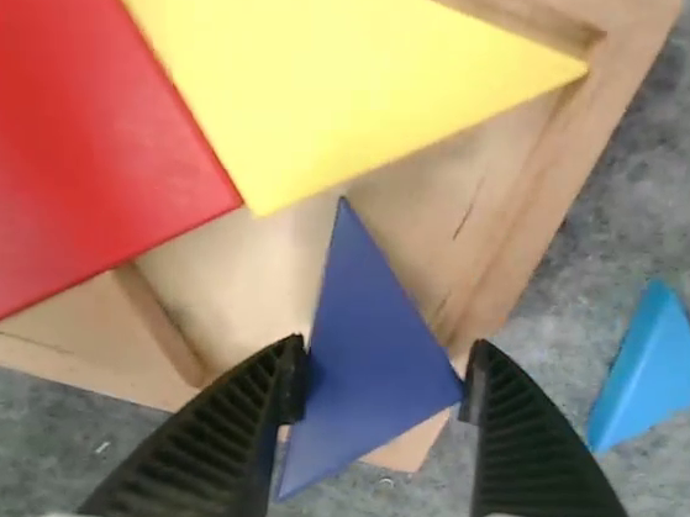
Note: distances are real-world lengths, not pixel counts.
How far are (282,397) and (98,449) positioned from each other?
0.079 meters

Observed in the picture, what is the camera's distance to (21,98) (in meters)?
0.105

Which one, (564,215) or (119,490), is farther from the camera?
(564,215)

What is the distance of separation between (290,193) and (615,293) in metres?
0.080

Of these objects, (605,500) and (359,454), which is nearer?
(605,500)

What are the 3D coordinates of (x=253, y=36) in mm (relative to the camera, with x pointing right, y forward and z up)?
(-16, 100, 39)

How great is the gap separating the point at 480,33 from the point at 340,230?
0.144ft

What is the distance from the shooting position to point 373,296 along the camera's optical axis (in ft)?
0.370

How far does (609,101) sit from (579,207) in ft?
0.088

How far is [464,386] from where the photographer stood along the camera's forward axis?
0.373ft

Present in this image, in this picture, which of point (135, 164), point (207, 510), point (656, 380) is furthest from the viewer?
point (656, 380)

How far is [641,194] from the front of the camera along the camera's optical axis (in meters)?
0.120

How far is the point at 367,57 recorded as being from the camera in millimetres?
101

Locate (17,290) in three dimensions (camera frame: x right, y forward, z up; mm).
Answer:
(-70, 123, -7)

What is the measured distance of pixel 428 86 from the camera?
10.2 centimetres

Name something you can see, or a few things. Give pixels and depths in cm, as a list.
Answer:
- yellow triangle (326, 69): 10.2 cm
- light blue triangle (653, 365): 12.9 cm
- dark blue triangle (368, 342): 11.5 cm
- red triangle (73, 156): 10.9 cm

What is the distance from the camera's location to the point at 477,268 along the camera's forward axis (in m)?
0.120

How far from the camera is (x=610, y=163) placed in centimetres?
11.7
